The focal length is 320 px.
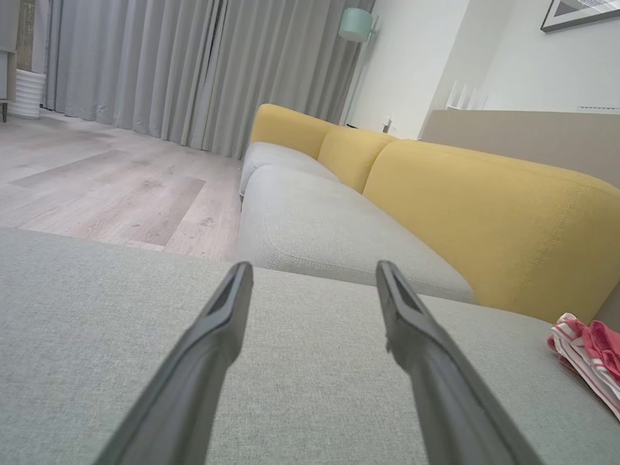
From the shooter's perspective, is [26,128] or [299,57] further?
[299,57]

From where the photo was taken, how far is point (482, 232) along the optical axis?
86.5cm

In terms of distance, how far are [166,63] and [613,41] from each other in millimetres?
3518

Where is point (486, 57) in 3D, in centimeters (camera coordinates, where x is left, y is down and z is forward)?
(-103.7, -102.9, 185.1)

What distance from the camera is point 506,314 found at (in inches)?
23.55

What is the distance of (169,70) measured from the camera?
129.23 inches

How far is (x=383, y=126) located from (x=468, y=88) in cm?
72.3

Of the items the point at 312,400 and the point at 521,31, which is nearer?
the point at 312,400

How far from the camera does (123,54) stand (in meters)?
3.162

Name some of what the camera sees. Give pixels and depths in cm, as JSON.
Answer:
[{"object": "yellow backrest", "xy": [499, 227], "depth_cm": 81.7}]

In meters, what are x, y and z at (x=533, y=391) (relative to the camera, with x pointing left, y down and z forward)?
(-0.248, 0.177, 0.333)

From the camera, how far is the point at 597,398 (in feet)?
1.193

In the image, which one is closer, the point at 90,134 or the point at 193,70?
the point at 90,134

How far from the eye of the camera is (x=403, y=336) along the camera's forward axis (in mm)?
79

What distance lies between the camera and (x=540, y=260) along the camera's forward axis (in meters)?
0.712

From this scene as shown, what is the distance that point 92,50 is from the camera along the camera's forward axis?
309.3cm

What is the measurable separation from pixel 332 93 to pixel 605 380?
3.746m

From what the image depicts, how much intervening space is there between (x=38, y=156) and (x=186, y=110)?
1916 millimetres
